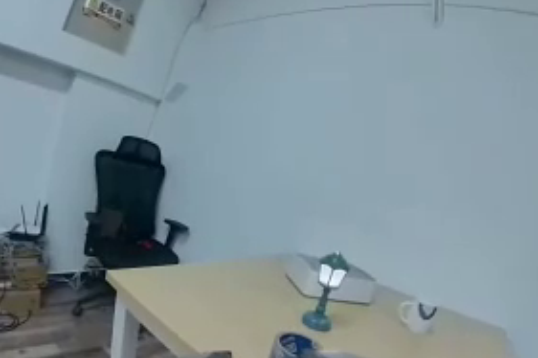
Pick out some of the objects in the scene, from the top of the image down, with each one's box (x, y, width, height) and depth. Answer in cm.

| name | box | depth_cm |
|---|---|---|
| black office chair | [73, 136, 115, 180] | 188.8 |
| green lantern lamp | [303, 253, 45, 78] | 63.6 |
| white mug | [398, 301, 40, 32] | 72.7 |

